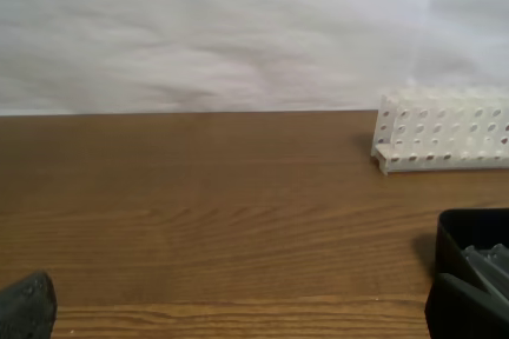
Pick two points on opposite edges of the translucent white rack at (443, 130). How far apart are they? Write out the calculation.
True span ≈ 9.6 cm
Edge pixels: (456, 91), (459, 168)
Span in the image = √((459 − 456)² + (168 − 91)²) = 77 px
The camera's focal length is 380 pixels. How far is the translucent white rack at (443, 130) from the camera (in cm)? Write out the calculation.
Distance from the camera = focal length × true span / span in the image = 380 × 9.6 / 77 = 47.4 cm
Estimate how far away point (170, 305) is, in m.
0.30
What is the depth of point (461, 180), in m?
0.46
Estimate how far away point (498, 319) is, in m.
0.07
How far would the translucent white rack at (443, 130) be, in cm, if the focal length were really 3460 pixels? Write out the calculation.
Distance from the camera = focal length × true span / span in the image = 3460 × 9.6 / 77 = 431.4 cm
